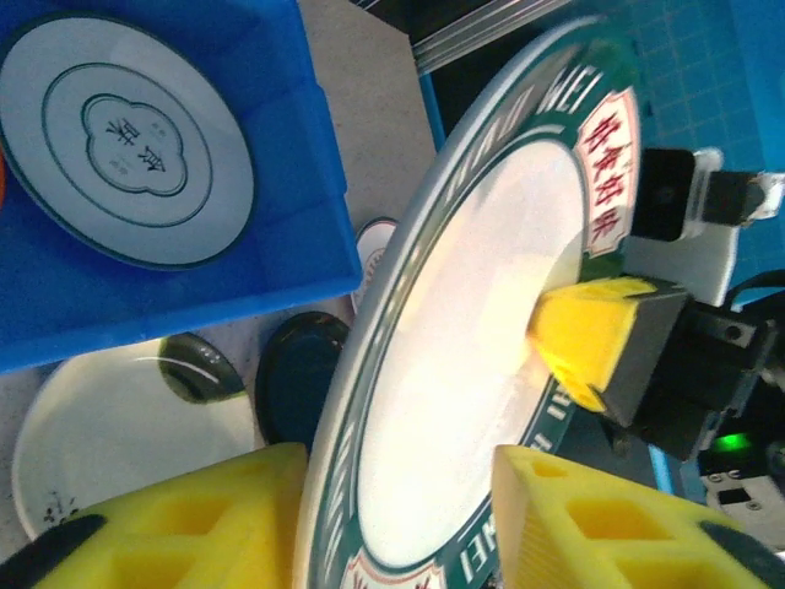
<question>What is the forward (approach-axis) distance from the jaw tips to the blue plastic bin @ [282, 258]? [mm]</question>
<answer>301 millimetres.</answer>
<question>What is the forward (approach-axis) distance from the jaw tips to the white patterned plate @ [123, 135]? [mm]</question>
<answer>265 millimetres.</answer>
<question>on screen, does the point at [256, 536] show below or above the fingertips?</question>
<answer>Below.</answer>
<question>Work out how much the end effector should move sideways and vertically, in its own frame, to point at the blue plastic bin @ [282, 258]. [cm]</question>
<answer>Left 9.9 centimetres; down 8.3 centimetres.</answer>
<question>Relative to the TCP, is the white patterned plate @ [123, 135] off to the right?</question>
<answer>No.</answer>
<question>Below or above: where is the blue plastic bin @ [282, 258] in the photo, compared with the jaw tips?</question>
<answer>Above.</answer>
